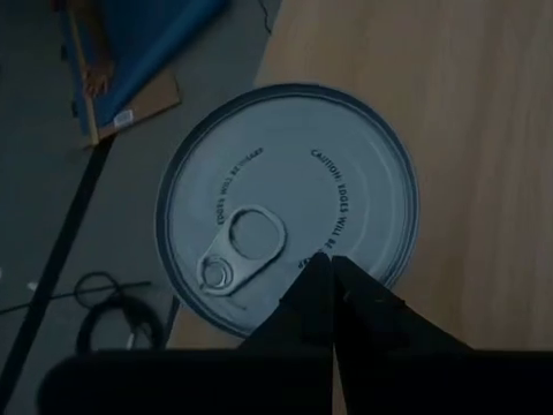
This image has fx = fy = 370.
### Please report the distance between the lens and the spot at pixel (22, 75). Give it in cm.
170.3 cm.

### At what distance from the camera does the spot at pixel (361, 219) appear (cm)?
11.6 cm.

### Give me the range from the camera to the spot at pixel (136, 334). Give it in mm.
1226 mm.

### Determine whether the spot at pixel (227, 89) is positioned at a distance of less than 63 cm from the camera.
No.

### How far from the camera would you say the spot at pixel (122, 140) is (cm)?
146.8 cm.

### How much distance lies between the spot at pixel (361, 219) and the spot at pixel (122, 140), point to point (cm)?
150.6 cm.

